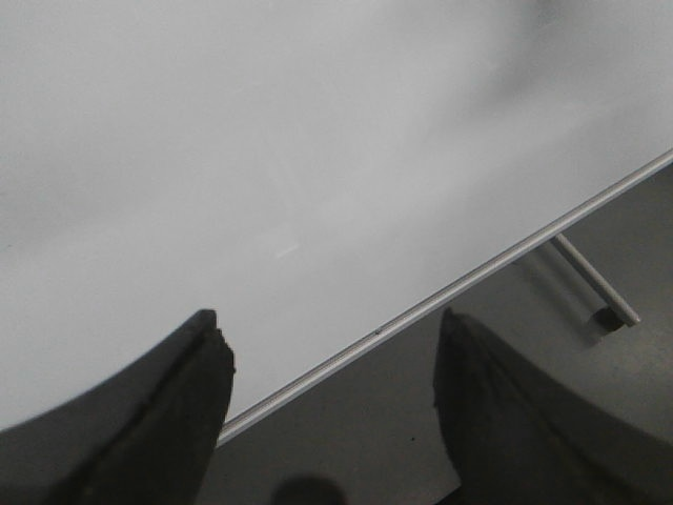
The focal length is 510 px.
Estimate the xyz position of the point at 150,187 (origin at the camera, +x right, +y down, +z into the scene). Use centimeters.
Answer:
(-11.6, -2.6, 32.3)

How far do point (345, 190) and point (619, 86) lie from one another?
0.300 metres

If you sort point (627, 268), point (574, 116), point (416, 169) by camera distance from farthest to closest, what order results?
point (627, 268) → point (574, 116) → point (416, 169)

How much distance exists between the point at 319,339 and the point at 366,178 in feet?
0.478

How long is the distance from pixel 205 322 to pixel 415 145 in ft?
1.074

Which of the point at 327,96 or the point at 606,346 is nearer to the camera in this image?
the point at 327,96

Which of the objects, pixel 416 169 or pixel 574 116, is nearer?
pixel 416 169

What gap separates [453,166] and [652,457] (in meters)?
0.384

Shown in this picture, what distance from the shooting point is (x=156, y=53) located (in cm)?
29.4

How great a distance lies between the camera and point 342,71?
0.353 metres

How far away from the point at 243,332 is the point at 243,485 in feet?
2.512

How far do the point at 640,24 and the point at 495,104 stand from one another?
6.76 inches

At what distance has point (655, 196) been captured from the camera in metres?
1.412

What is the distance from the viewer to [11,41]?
10.24 inches

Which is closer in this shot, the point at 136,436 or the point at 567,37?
the point at 136,436

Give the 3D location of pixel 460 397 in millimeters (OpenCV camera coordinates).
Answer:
(24, 33, 103)

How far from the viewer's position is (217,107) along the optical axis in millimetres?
323

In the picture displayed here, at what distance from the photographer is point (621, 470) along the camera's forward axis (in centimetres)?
6.3

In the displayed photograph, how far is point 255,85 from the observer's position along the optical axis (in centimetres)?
32.9

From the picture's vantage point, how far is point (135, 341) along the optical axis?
36.0 centimetres

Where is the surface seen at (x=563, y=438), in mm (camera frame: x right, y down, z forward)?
(31, 28, 71)

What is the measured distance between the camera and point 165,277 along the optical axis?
0.351m

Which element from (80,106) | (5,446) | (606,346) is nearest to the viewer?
(5,446)
